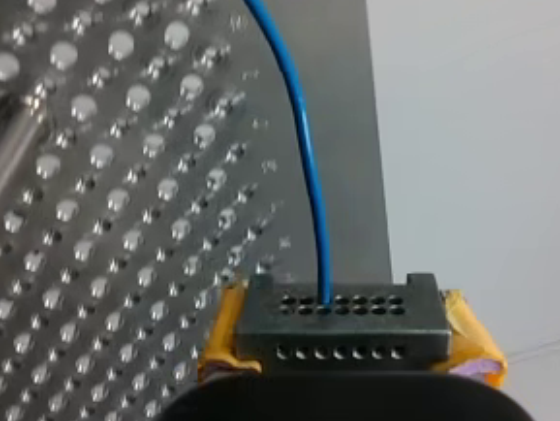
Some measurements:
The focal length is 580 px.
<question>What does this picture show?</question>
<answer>A dark gripper part with rows of small holes and a thin blue cable is seen above a grey metal surface covered in holes.</answer>
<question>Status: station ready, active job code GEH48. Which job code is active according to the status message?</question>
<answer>The active job code is GEH48.</answer>
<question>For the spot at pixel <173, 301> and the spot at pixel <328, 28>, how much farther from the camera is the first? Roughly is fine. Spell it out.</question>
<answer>Five centimetres</answer>
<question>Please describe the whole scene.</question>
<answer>A grey metal plate with many rows of round holes fills the left side, and a plain pale surface lies to the right. A blue cable curves down from the top to a dark block with small holes, which has orange-yellow material on both sides. A rounded black shape is at the bottom edge, and part of a shiny metal rod shows at the far left.</answer>
